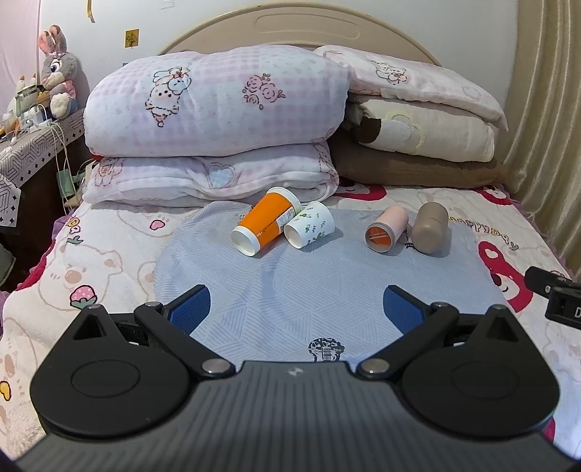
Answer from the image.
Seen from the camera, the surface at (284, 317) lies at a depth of 39.2 centimeters.
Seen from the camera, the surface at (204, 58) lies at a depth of 54.7 centimeters.
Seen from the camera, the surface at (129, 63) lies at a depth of 54.2 centimeters.
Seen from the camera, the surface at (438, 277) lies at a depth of 46.8 centimeters.
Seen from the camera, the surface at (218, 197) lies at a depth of 60.9 centimeters.
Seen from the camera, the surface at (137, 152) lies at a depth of 53.0 centimeters.
